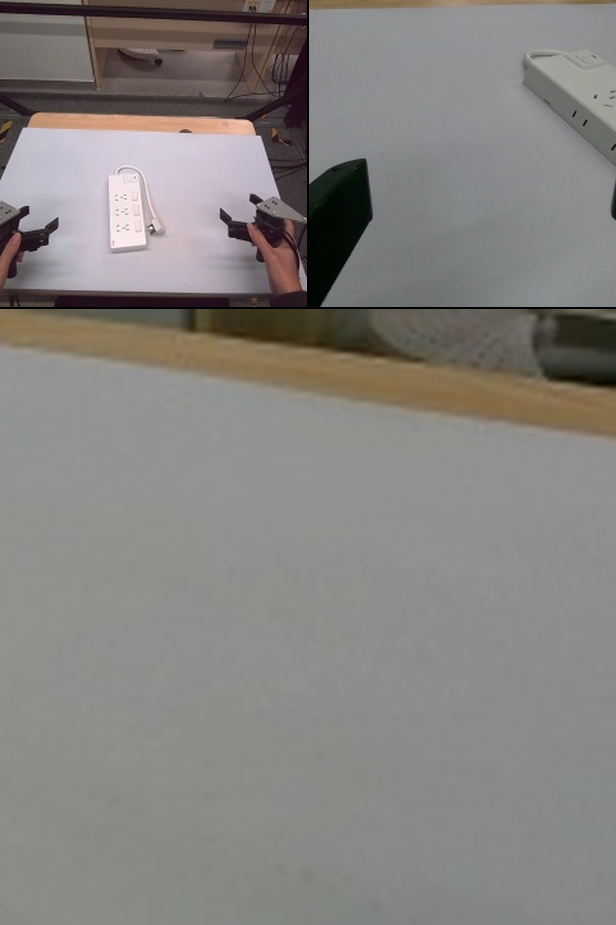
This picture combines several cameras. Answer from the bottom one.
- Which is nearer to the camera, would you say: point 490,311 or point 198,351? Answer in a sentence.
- Point 198,351 is in front.
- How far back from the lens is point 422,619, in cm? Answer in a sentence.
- The camera is 30.1 cm from point 422,619.
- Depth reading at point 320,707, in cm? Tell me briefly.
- Estimated at 26.6 cm.
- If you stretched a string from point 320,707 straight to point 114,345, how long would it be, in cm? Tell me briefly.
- roughly 31.2 cm
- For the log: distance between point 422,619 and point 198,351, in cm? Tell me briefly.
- Best guess: 26.7 cm.
